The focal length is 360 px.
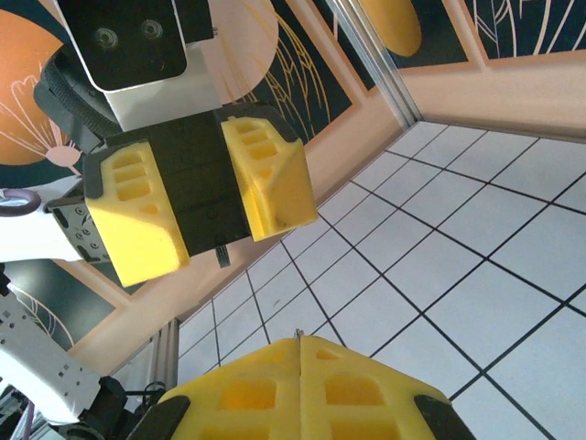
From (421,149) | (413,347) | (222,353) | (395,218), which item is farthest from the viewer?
(421,149)

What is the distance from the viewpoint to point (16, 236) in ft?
0.932

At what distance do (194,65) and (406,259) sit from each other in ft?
1.369

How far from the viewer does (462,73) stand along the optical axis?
0.599 m

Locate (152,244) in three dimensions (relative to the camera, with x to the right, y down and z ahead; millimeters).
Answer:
(-43, 6, 111)

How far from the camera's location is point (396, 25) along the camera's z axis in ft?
2.148

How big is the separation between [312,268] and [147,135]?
50.4cm

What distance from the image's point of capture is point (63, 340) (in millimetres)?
807

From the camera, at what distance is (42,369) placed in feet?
1.440

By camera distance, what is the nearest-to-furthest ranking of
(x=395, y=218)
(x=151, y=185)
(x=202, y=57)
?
(x=151, y=185) → (x=202, y=57) → (x=395, y=218)

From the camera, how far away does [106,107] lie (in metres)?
0.218

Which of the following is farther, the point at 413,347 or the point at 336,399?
the point at 413,347

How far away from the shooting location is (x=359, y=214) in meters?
0.674

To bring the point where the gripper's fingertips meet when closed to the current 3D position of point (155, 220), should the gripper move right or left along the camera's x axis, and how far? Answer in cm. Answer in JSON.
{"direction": "left", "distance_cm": 4.4}

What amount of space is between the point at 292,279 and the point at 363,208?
0.186 metres

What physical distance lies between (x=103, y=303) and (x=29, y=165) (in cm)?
32.4

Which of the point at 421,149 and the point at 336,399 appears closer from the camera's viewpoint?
the point at 336,399

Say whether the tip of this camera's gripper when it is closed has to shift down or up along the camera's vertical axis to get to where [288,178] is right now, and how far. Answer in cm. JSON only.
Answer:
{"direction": "up", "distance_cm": 5.0}

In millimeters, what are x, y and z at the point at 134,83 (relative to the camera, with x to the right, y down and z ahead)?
(-71, -62, 160)

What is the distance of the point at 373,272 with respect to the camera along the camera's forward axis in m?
0.535

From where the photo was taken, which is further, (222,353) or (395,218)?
(222,353)

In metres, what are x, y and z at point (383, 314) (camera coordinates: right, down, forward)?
(0.117, 0.117, 0.466)

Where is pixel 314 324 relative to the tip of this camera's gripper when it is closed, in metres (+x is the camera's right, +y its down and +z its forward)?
(0.030, 0.115, 0.442)

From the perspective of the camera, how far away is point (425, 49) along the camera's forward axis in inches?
25.05

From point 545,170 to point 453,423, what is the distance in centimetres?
52.0

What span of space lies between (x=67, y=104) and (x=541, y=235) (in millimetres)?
465

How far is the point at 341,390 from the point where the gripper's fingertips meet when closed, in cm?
2.3
